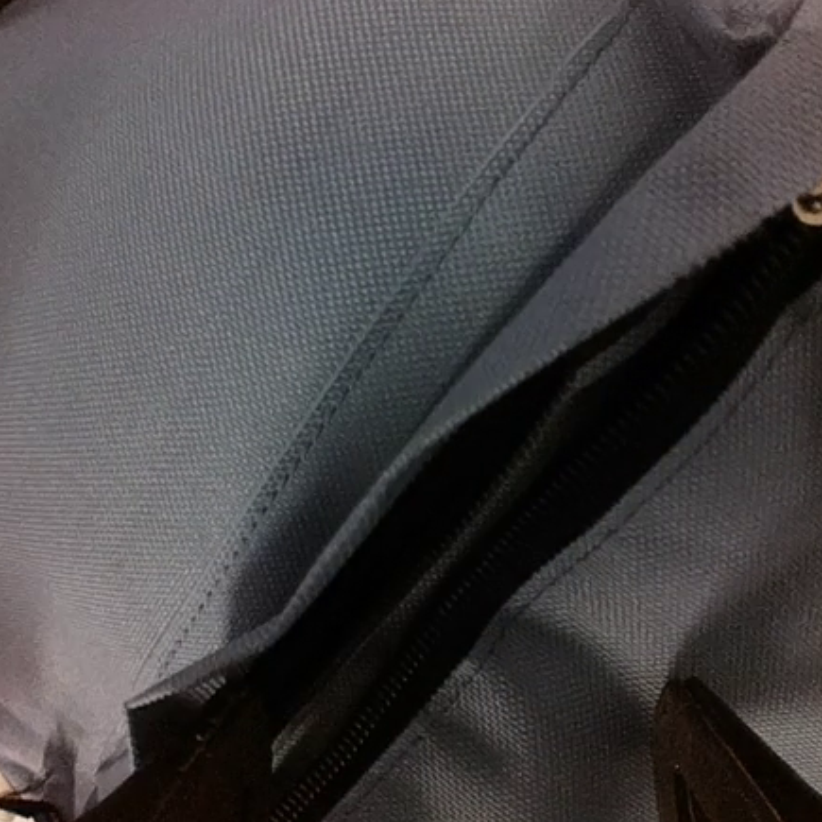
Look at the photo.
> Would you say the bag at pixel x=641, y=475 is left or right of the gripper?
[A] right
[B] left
[A]
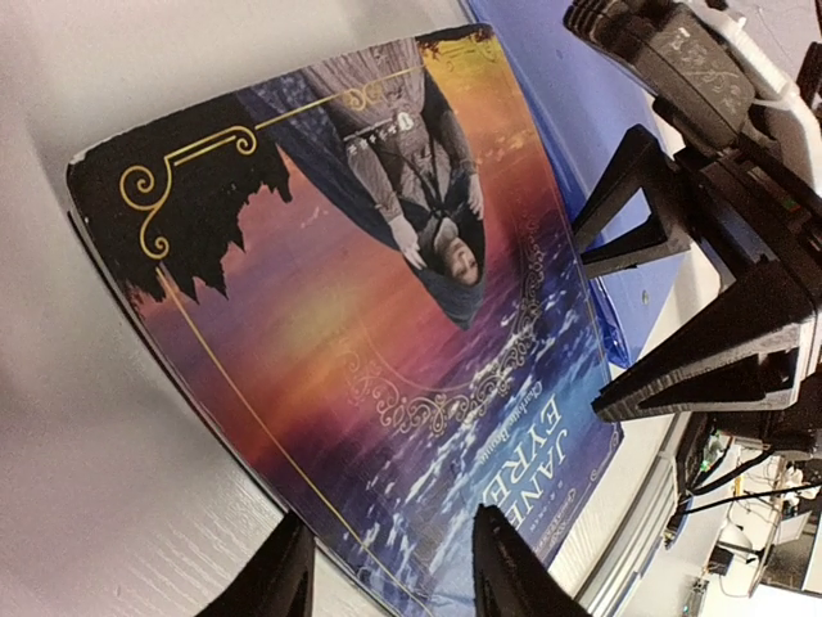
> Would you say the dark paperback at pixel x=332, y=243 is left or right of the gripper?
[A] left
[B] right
[A]
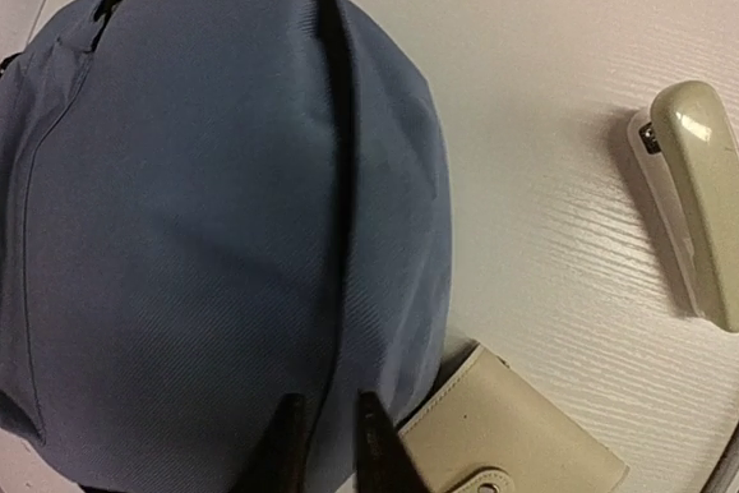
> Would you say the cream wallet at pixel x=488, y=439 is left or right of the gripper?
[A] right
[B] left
[A]
